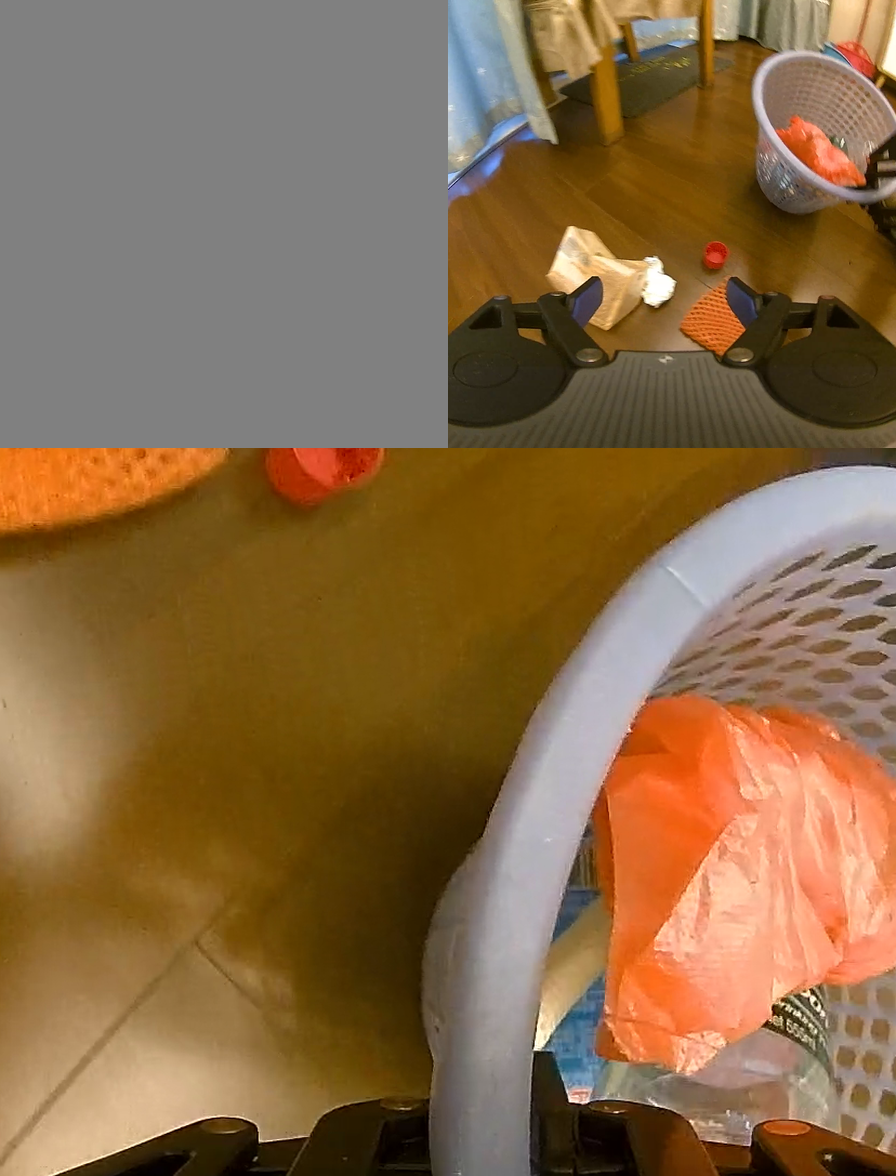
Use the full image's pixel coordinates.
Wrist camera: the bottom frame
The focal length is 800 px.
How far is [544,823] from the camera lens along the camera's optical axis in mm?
96

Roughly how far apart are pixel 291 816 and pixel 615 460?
233 mm

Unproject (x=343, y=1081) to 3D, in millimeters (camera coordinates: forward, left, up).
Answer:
(291, 39, -97)

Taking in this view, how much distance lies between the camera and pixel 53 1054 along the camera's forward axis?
9.04 inches

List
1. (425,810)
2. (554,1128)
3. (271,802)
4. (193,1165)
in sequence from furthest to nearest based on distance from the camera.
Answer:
1. (425,810)
2. (271,802)
3. (554,1128)
4. (193,1165)

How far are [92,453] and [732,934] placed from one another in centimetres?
21.2

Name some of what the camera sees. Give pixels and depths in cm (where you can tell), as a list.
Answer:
- orange plastic bag (761, 882)
- red bottle cap (322, 450): 27.0 cm

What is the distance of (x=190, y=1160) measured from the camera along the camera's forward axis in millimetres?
76

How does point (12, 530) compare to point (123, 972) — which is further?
point (123, 972)

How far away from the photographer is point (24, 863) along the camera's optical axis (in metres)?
0.23

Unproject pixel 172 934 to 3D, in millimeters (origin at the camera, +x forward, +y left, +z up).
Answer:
(254, 88, -38)

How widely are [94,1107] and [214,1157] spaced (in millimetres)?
191

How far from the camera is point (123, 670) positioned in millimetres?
243

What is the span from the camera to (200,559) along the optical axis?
25.6 cm

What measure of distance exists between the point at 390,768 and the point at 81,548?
134 millimetres

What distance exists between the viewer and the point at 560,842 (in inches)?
3.81

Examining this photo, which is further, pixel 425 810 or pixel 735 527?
pixel 425 810

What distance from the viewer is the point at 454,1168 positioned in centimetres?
9.2
